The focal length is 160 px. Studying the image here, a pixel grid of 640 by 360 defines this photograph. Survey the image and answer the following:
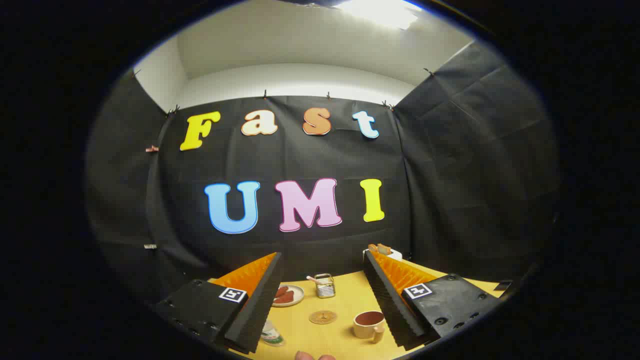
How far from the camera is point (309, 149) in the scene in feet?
3.192

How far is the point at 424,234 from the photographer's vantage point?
950 mm

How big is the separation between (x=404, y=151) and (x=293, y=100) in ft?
3.258

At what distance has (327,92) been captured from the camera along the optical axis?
1269 mm

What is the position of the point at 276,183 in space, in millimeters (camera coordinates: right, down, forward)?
(-265, -17, 857)

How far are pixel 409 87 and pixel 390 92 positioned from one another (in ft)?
2.074

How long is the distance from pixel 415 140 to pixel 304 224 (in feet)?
3.539

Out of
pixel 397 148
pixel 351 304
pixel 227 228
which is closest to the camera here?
pixel 351 304

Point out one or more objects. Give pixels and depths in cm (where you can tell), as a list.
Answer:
- bottle [272, 334]
- table [345, 300]: 47.2 cm
- plate [298, 295]: 51.5 cm
- small metal holder [325, 285]: 54.6 cm
- cup [369, 325]
- round coaster [322, 317]

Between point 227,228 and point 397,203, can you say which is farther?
point 397,203

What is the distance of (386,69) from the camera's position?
5.288 feet

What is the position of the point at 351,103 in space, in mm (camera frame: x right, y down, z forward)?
(224, -809, 1210)

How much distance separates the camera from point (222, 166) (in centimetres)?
78.8

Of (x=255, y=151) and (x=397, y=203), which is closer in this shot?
(x=255, y=151)

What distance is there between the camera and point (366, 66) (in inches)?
62.12

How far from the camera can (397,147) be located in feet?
3.943

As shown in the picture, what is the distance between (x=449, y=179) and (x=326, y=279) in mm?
972

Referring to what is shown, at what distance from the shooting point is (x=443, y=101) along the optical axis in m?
0.798
